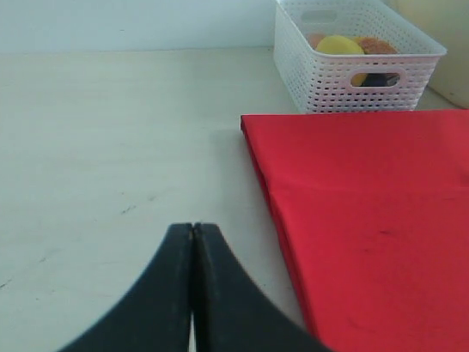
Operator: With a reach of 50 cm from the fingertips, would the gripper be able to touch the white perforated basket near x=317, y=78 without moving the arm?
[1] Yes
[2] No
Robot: 1
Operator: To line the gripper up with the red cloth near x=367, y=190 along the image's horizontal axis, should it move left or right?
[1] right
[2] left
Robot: 1
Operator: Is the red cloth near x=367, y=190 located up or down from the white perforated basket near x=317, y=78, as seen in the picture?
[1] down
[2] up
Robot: 1
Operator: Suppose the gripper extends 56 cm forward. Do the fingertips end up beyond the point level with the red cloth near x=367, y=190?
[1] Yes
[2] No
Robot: 1
